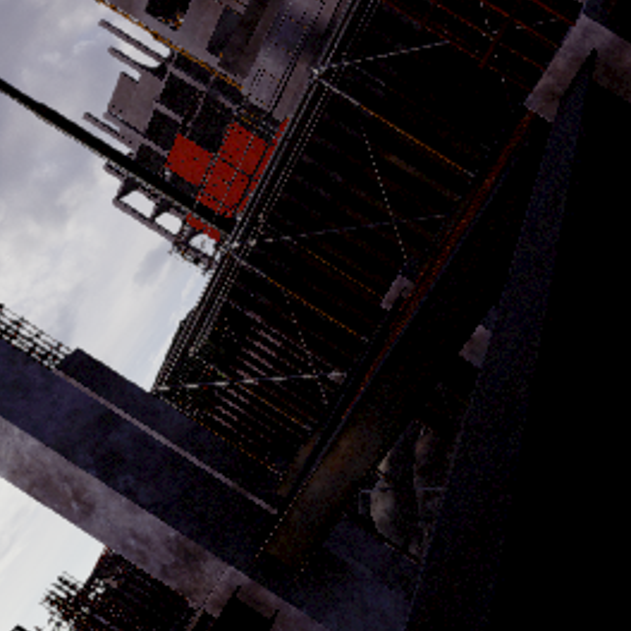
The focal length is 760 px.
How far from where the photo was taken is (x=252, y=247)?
16634 mm

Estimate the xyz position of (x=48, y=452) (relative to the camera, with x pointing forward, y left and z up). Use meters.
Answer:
(6.81, 2.05, -1.00)

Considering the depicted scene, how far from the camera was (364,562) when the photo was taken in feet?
44.8

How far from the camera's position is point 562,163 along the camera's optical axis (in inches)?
94.9

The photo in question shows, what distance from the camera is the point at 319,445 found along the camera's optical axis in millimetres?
8300

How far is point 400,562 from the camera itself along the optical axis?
548 inches

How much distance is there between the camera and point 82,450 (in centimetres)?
687

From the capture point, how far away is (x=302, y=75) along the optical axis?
18.1 meters

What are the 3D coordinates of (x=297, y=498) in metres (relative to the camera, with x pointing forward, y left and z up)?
(6.28, 0.09, -1.32)

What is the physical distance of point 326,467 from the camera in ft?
20.5

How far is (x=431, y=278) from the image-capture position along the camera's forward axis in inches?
314

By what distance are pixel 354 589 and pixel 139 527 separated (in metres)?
1.82

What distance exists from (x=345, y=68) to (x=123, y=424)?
350 inches

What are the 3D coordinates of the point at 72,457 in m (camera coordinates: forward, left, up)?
(6.79, 1.86, -1.04)
